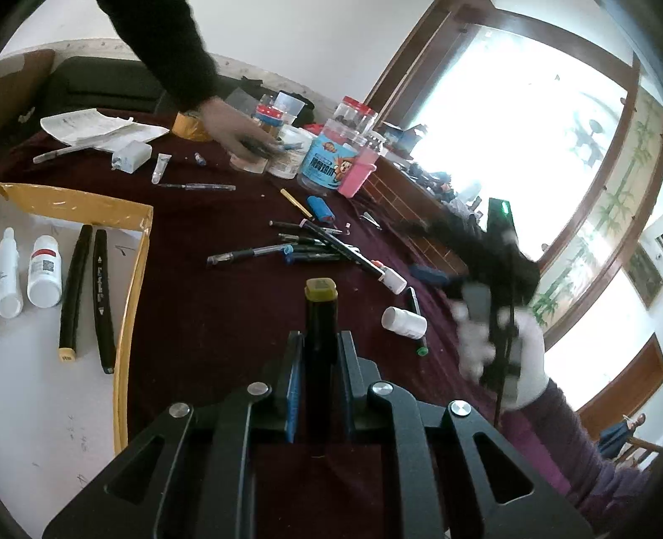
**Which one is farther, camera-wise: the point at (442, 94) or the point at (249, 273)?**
point at (442, 94)

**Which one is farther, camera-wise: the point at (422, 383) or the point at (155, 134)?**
point at (155, 134)

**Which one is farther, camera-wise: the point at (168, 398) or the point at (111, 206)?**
point at (111, 206)

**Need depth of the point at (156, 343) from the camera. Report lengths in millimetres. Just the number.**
157

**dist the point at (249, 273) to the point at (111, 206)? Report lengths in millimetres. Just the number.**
169

